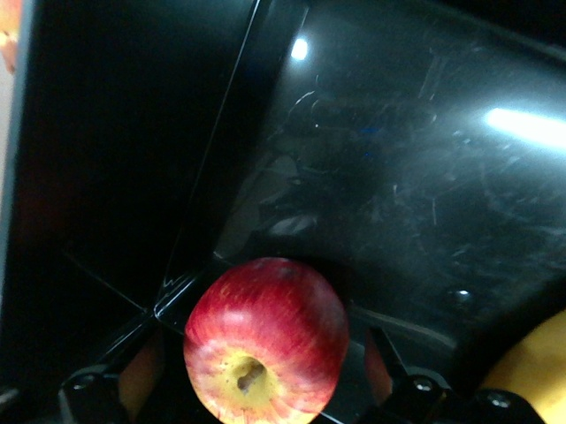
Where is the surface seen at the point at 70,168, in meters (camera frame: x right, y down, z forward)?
(-0.067, -0.015, 0.105)

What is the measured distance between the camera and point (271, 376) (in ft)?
0.419

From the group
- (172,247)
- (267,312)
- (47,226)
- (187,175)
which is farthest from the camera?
(172,247)

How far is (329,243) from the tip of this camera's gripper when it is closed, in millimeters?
59

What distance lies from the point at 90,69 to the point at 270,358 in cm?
10.9

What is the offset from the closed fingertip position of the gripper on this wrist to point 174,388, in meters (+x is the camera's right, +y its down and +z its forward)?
(-0.054, 0.038, 0.034)

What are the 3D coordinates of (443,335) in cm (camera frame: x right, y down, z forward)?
(8.0, 6.1, 17.3)

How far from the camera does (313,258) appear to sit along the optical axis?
0.592 ft

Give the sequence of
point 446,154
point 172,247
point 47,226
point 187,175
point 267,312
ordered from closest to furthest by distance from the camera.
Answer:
1. point 47,226
2. point 267,312
3. point 446,154
4. point 187,175
5. point 172,247

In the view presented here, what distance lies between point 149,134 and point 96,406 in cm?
9.2

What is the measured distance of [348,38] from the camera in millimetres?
148

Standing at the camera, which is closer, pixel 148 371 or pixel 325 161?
pixel 148 371

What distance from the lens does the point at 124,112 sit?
11.4 centimetres

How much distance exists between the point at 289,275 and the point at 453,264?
80 mm

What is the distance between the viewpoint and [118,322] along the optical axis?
18.0 cm

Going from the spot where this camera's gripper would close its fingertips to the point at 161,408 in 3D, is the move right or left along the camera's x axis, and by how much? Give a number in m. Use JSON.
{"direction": "left", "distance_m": 0.059}

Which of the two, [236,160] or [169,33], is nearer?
[169,33]

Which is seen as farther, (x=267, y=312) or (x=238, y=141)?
(x=238, y=141)

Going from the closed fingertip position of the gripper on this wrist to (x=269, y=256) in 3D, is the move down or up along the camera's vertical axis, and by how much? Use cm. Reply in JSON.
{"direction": "up", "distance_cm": 4.0}

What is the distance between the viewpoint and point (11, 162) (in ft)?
0.294

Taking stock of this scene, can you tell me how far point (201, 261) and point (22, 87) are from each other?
0.130m

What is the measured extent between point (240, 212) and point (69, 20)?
0.114 metres

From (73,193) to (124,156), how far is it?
2.2 cm

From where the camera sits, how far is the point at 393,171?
0.518 feet

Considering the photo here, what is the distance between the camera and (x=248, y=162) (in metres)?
0.175

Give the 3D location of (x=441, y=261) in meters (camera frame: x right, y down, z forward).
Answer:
(0.075, 0.022, 0.163)

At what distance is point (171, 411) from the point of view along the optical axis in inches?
7.41
